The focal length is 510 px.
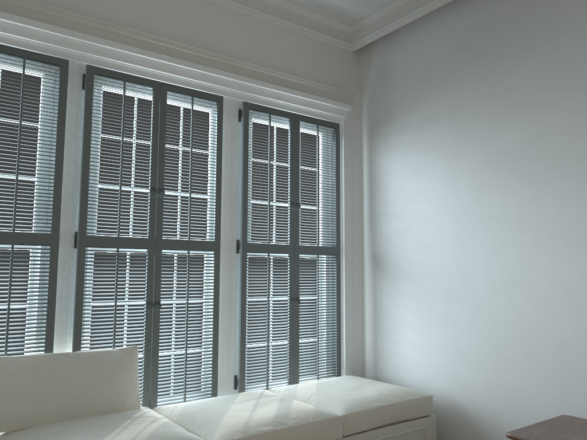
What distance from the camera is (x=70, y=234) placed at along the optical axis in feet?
9.13

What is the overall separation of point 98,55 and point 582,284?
2.93 metres

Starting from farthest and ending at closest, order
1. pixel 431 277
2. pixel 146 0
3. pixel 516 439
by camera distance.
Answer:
pixel 431 277, pixel 146 0, pixel 516 439

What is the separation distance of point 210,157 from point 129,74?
0.71 meters

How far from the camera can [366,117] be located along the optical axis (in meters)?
4.06

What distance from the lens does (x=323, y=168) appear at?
3.91 meters

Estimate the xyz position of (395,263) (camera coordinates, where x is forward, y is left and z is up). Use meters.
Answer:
(3.72, -0.74, -0.32)

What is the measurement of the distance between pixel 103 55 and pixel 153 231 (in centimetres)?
105

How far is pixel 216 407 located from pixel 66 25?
7.44 ft

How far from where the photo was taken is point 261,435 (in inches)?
95.8

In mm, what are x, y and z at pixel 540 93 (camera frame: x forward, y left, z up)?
(2911, -1413, 727)

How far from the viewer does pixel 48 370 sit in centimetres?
251

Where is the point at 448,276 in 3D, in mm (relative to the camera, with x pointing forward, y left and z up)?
(3333, -1017, -370)

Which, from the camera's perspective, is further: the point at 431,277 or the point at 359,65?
the point at 359,65

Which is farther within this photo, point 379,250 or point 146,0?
point 379,250

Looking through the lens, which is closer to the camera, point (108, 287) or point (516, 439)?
point (516, 439)

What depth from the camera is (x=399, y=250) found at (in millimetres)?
3692

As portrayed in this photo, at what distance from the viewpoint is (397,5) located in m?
3.68

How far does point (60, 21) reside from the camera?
2.81 m

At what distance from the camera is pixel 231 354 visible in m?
3.30

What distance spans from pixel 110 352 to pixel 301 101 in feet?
7.11

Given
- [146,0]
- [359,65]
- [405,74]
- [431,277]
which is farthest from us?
[359,65]

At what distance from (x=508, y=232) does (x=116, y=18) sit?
2.64 metres
